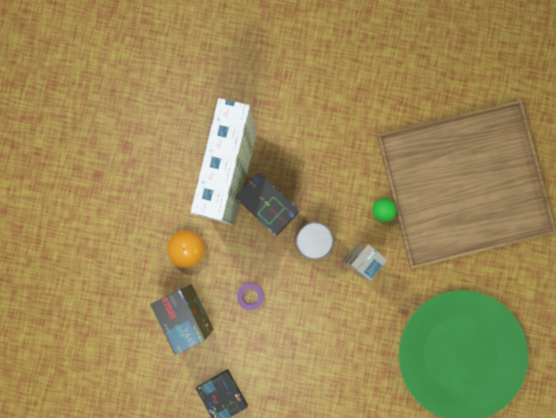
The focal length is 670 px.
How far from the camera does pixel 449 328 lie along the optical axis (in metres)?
1.371

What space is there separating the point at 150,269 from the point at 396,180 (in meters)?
0.543

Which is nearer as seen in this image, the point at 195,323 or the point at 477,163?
the point at 195,323

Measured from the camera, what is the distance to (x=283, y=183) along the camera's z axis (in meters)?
1.392

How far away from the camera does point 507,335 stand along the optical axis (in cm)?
136.1

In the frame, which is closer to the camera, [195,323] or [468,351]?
[195,323]

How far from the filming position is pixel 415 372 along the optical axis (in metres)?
1.358

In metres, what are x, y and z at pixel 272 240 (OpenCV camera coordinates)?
(-0.011, 0.066, 1.386)

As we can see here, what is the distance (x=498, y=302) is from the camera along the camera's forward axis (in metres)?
1.354

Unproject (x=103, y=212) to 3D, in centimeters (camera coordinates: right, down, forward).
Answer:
(-36.2, 0.6, 139.0)

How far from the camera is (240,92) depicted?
1402 mm

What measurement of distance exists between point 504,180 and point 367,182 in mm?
285

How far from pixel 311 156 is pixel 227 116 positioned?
340mm

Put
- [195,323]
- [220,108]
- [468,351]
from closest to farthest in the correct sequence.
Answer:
[220,108] → [195,323] → [468,351]

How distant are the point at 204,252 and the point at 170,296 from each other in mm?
155

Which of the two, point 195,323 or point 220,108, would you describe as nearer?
point 220,108

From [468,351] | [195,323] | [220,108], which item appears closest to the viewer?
[220,108]

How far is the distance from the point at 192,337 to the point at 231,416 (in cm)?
22.6

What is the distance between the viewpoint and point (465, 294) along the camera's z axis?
1357 mm

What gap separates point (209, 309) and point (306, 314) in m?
0.202

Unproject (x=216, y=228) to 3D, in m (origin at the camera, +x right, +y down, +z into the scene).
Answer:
(-0.127, 0.041, 1.388)

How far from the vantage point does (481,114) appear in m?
1.395

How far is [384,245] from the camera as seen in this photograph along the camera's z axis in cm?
138.5
